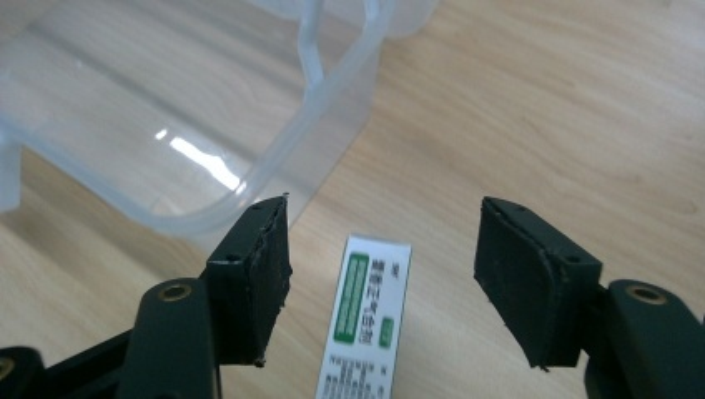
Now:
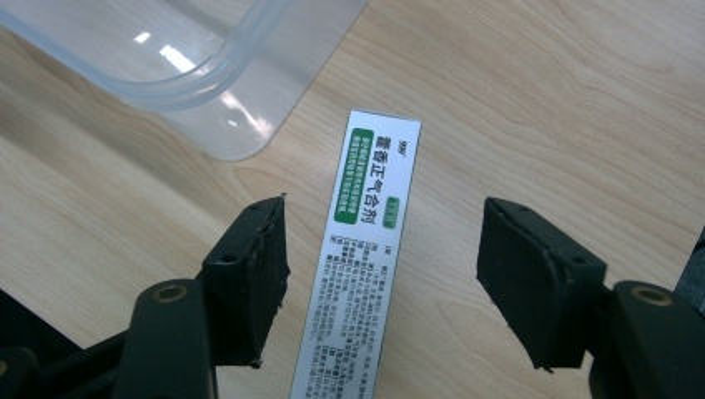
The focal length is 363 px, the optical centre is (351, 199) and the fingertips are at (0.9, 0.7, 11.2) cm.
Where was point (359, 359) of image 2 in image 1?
out of view
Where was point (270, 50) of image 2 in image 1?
[285, 170]
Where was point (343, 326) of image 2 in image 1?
out of view
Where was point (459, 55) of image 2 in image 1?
[448, 168]
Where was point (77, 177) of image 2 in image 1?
[91, 282]
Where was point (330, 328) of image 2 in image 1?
out of view
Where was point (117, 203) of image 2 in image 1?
[125, 309]
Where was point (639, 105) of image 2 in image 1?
[615, 212]
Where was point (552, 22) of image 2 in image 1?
[528, 139]
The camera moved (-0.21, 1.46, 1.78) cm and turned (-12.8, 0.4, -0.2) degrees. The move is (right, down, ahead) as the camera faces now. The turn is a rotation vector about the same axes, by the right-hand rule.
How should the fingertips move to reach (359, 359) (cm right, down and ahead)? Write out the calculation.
In image 1: out of view, so can't triangulate
Depth ≈ 11.8 cm
Right of the camera = (x - centre x) · depth / focal length = (359 - 351) · 11.8 / 363 = 0.3 cm
Down from the camera = (y - centre y) · depth / focal length = (359 - 199) · 11.8 / 363 = 5.2 cm
From the fingertips = (right, down, depth) - fingertips = (0.3, 5.2, 11.8) - (0.9, 0.7, 11.2) = (-0.6, 4.5, 0.6) cm
If I closed now, would that point be between the fingertips? no
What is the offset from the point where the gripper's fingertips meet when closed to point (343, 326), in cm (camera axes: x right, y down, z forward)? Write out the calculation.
In image 1: out of view, so can't triangulate
Depth ≈ 12.0 cm
Right of the camera = (x - centre x) · depth / focal length = (343 - 351) · 12.0 / 363 = -0.3 cm
Down from the camera = (y - centre y) · depth / focal length = (326 - 199) · 12.0 / 363 = 4.2 cm
From the fingertips = (right, down, depth) - fingertips = (-0.3, 4.2, 12.0) - (0.9, 0.7, 11.2) = (-1.2, 3.5, 0.8) cm
If I closed now, would that point be between the fingertips? no
